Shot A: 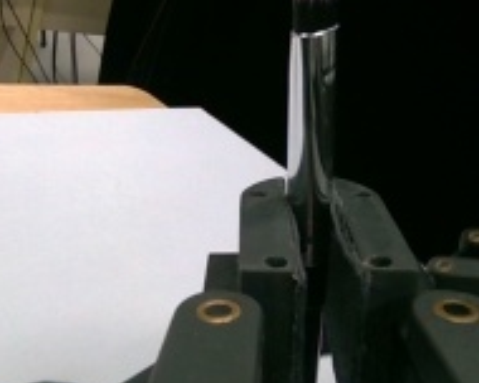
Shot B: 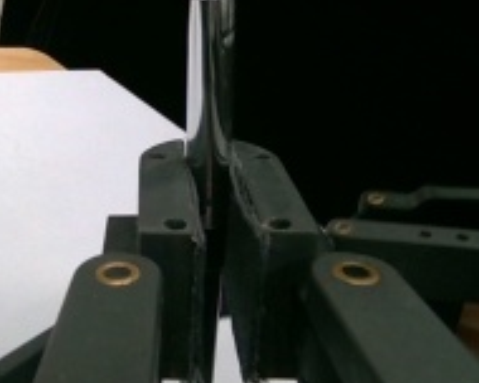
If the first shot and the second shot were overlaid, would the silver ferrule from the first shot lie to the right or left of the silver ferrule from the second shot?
right
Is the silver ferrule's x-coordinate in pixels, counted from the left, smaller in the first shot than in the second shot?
no
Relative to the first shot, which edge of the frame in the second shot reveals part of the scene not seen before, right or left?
right
